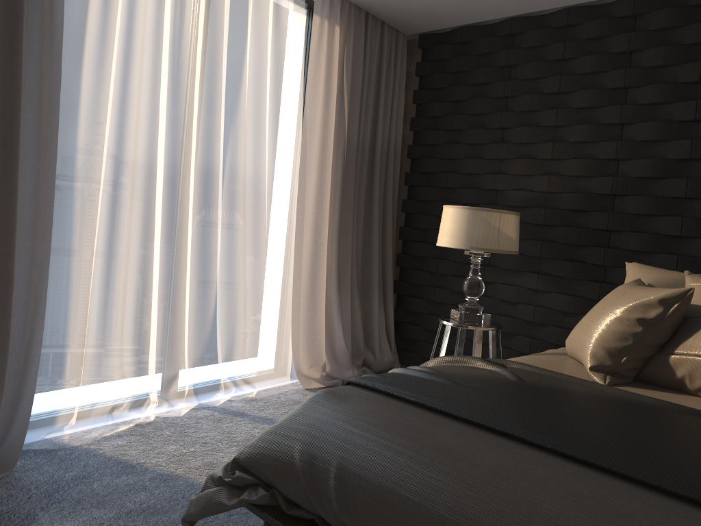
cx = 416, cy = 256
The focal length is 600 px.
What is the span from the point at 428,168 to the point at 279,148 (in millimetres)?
1136

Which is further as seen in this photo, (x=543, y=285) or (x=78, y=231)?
(x=543, y=285)

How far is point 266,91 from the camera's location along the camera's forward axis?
3.40 meters

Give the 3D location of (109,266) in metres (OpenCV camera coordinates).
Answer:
(-1.42, 0.04, 2.78)

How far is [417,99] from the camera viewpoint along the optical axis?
14.3 feet

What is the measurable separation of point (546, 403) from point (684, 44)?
7.58 ft

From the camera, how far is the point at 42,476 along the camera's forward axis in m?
2.31

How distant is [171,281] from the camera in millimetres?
3042

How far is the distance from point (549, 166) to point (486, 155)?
1.53ft

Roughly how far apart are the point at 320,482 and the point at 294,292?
2277mm

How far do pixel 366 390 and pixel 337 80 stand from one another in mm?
2531

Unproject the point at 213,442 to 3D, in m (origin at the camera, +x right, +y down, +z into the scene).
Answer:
(-0.95, 0.87, 2.82)

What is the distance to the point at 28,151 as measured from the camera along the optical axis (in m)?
2.35

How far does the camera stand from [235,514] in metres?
2.18

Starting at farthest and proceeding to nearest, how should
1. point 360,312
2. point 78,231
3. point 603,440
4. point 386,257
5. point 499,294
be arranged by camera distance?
point 386,257 → point 360,312 → point 499,294 → point 78,231 → point 603,440

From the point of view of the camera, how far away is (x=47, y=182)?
2.43 metres

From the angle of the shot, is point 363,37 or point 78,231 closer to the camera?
point 78,231

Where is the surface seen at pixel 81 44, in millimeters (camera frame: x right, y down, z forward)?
(-1420, -901, 2550)

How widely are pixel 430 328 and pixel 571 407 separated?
8.23ft

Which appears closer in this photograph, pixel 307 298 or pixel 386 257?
pixel 307 298

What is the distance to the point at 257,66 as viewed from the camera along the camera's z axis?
3.36 metres

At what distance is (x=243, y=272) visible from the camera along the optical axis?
3.41 meters

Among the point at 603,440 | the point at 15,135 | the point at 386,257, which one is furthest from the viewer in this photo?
the point at 386,257
